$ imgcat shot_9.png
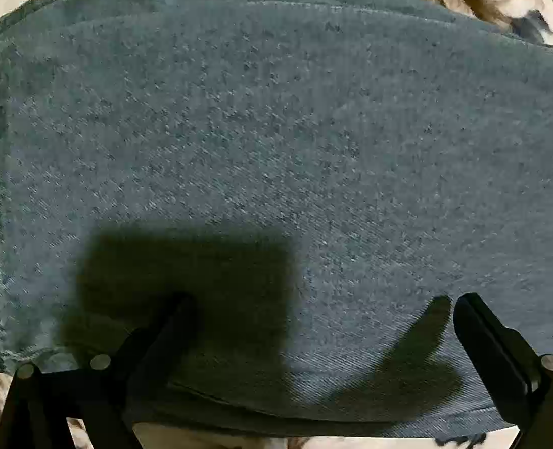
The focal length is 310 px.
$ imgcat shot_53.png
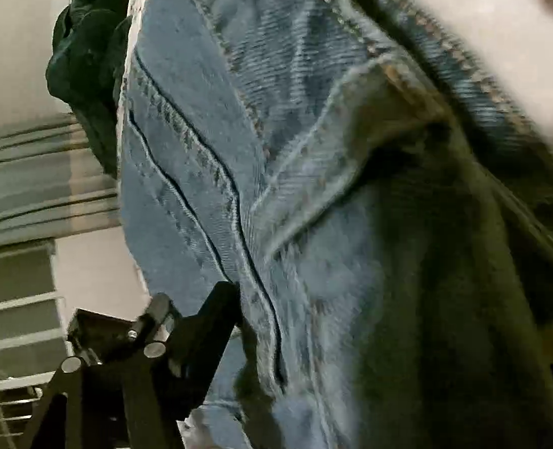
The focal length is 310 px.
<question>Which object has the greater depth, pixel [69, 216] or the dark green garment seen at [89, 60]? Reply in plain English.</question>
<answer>Of the pair pixel [69, 216] and the dark green garment seen at [89, 60], the one farther out is pixel [69, 216].</answer>
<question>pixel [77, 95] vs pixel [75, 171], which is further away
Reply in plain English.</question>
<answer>Ranking pixel [77, 95] and pixel [75, 171] by depth, the farther comes out as pixel [75, 171].</answer>
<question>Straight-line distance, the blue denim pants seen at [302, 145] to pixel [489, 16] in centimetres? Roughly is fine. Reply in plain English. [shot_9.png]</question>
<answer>In the real scene, the blue denim pants seen at [302, 145] and pixel [489, 16] are separated by 18 cm, point to point.</answer>
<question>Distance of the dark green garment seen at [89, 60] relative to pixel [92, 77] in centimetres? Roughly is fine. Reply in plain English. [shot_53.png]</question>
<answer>The actual distance between pixel [92, 77] and the dark green garment seen at [89, 60] is close to 8 cm.</answer>
